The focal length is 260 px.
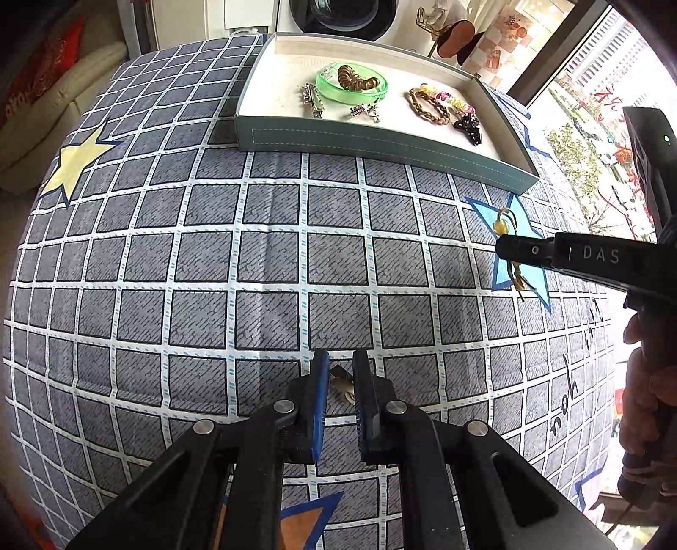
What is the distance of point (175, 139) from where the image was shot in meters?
0.166

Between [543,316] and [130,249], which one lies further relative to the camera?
[543,316]

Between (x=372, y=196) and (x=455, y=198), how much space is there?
0.257ft

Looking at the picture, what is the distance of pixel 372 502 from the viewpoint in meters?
0.123

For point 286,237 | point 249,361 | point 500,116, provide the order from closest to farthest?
point 249,361 < point 286,237 < point 500,116

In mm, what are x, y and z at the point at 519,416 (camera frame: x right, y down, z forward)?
(145, 104, 158)

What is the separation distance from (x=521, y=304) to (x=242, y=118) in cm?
26.2

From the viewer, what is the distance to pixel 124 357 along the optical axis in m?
0.117

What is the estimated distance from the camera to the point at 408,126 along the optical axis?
8.35 inches

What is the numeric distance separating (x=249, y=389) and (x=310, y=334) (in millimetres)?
48

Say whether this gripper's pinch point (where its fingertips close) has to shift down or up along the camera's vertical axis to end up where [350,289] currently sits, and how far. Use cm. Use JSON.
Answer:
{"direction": "up", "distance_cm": 3.5}

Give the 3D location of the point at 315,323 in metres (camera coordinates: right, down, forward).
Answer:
(-0.015, 0.020, 0.149)

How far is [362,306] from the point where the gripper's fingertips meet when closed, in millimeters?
39

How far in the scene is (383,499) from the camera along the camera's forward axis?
4.90 inches

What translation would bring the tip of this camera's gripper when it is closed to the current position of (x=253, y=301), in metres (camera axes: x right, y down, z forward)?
(-0.051, -0.028, 0.015)

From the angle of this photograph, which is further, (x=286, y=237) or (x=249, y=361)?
(x=286, y=237)

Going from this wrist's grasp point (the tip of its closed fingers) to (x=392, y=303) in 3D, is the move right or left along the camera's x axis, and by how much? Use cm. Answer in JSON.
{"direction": "right", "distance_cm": 3.2}

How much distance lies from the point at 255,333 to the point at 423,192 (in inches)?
6.42

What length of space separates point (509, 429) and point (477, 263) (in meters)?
0.138

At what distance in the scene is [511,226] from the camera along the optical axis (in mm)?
174

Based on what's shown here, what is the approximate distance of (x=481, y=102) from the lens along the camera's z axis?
0.836 ft

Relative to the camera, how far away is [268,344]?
0.461 ft

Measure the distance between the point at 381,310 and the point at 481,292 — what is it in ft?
0.281

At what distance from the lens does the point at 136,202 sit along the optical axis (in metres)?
0.145

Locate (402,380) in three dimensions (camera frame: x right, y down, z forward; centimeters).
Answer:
(3.7, 5.5, 14.9)

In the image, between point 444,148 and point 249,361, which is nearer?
point 249,361

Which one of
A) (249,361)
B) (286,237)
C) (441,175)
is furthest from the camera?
(441,175)
